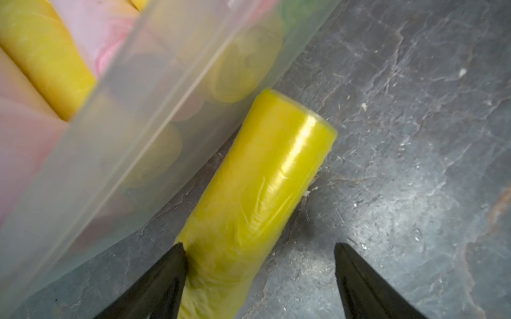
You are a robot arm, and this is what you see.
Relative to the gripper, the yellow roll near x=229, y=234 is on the left.
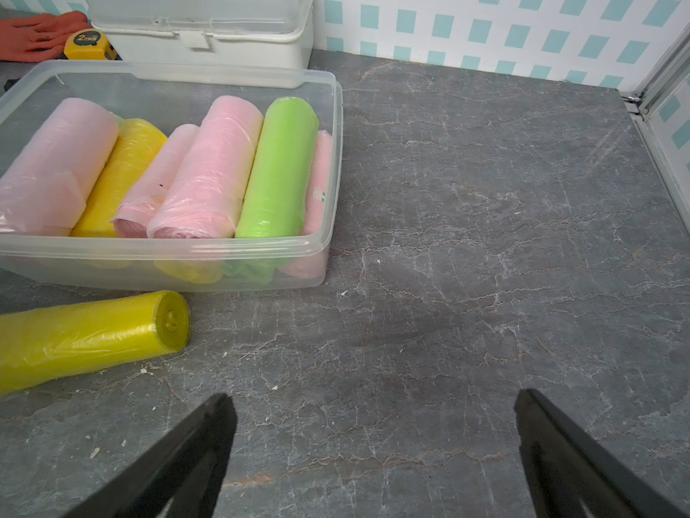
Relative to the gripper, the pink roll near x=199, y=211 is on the left.
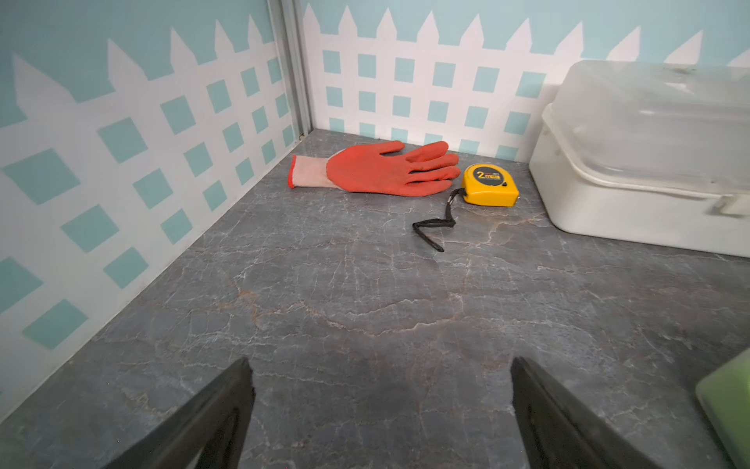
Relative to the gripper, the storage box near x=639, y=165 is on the right.
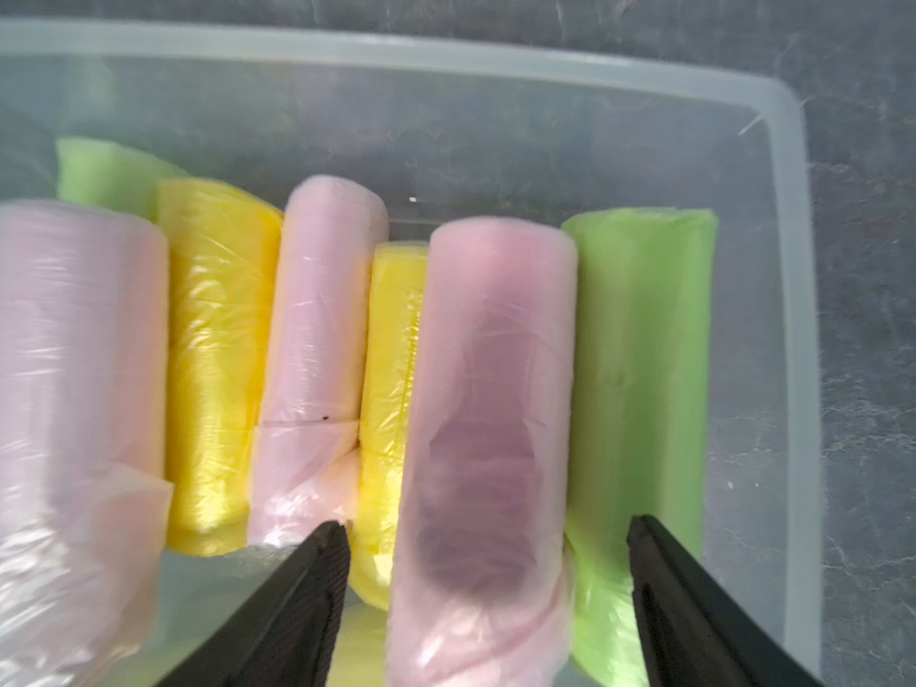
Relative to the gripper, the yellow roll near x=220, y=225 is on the left.
